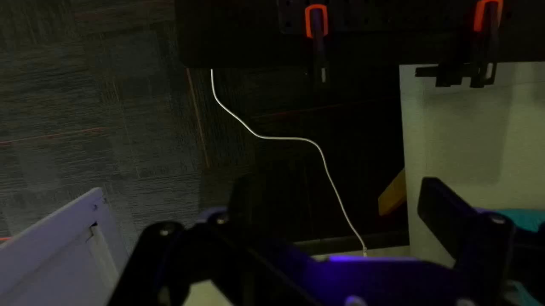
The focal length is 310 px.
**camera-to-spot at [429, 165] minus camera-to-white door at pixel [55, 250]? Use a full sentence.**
How much farther the spot at [429, 165] is than the white door at pixel [55, 250] from the camera: 58.3 cm.

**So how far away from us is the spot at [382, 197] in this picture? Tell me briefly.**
The depth of the spot at [382, 197] is 141.0 cm.

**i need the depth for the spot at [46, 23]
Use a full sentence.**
In camera coordinates, the spot at [46, 23] has a depth of 133.2 cm.

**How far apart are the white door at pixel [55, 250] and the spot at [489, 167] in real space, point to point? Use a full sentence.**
A straight line from the white door at pixel [55, 250] to the spot at [489, 167] would be 101.8 cm long.

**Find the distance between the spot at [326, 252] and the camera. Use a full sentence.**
The distance between the lens and the spot at [326, 252] is 149.3 cm.

